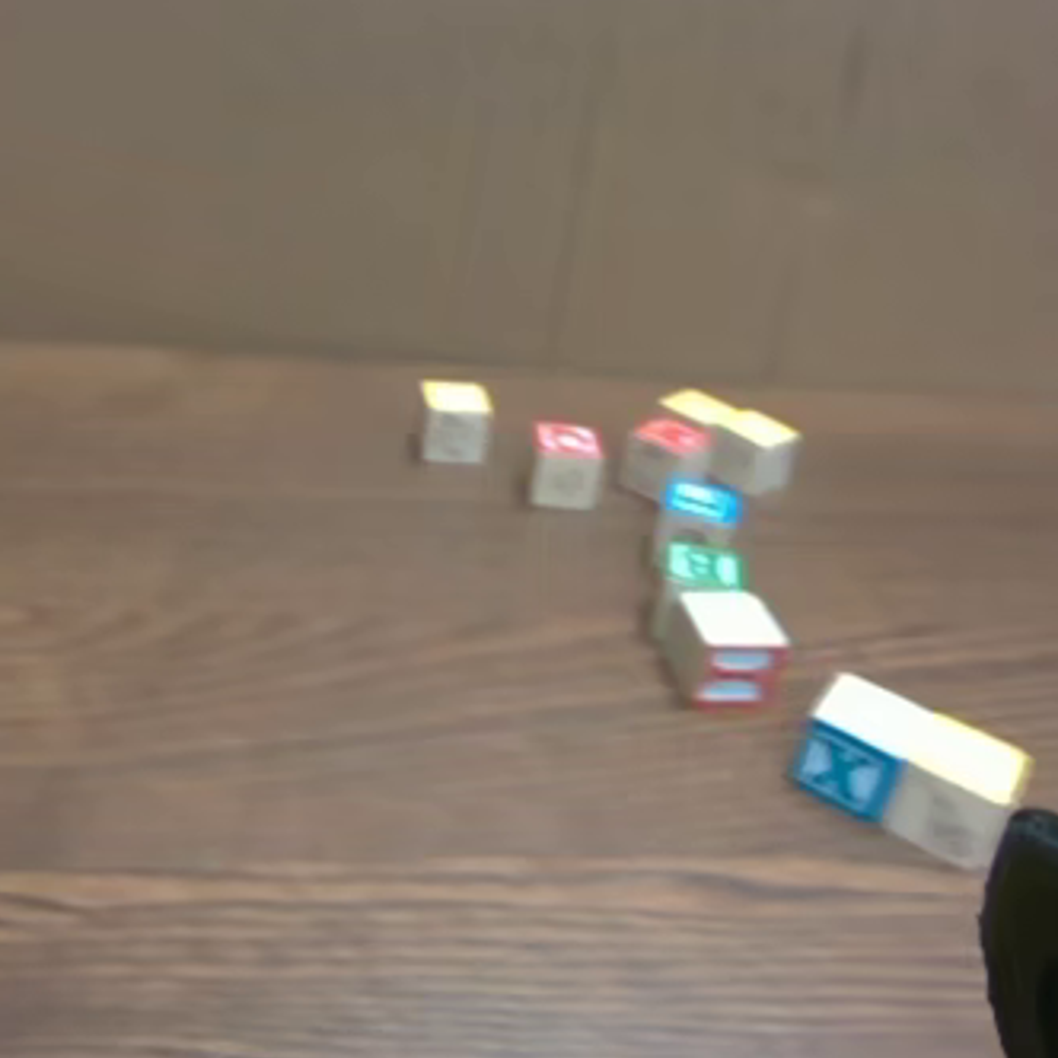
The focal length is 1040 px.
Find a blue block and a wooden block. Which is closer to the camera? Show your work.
Blue block: pixel (846, 769), depth ≈ 33.3 cm
Wooden block: pixel (457, 399), depth ≈ 50.1 cm
Depths: 33.3 < 50.1
Answer: blue block
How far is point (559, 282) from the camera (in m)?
0.608
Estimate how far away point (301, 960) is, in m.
0.271
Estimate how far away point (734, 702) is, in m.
0.375
